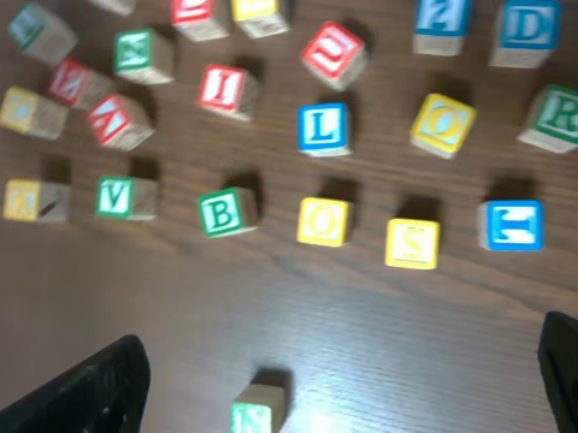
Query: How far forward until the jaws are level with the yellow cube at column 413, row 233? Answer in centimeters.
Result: roughly 14.7 centimeters
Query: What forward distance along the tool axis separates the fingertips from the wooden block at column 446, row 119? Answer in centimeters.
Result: roughly 17.4 centimeters
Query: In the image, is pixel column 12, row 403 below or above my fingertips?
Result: below
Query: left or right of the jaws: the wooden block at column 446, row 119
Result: right
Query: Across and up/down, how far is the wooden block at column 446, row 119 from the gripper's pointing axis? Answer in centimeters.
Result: right by 7.1 centimeters, then up by 2.4 centimeters
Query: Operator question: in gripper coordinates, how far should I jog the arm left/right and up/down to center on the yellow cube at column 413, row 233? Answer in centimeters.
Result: right by 5.1 centimeters, then down by 4.2 centimeters
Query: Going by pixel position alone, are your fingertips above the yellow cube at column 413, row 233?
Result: no
